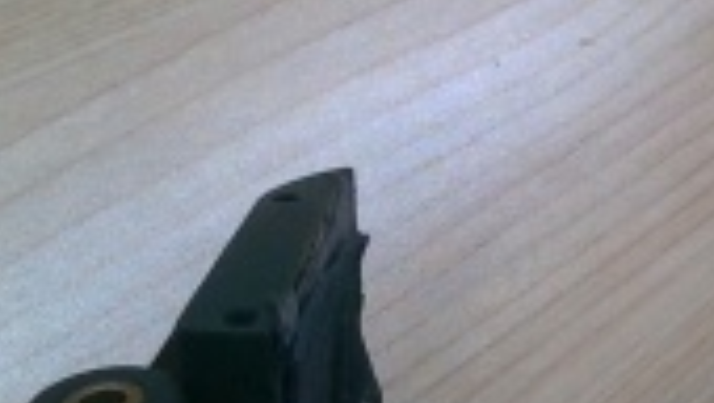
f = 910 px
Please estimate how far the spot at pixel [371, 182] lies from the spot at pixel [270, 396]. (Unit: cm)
8.2
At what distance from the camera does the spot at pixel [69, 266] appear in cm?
14.1
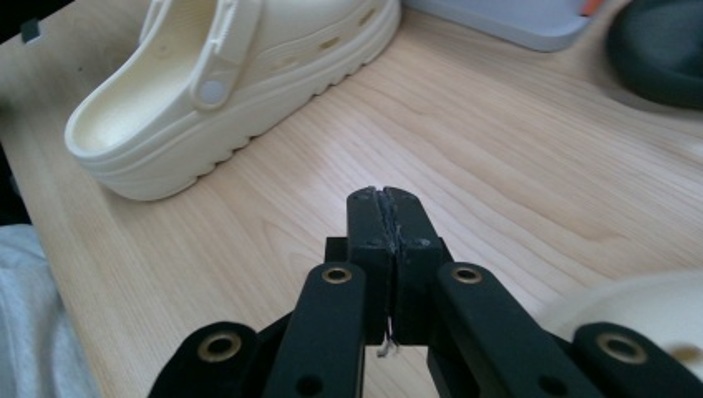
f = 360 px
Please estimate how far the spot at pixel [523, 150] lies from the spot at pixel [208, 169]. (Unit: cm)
21.0
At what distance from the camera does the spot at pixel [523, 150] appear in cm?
22.0
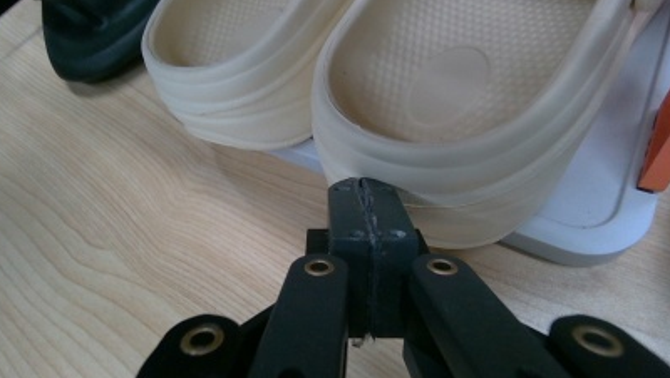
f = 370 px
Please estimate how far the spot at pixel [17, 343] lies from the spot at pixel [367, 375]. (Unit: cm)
16.5
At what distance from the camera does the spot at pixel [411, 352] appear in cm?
7.5
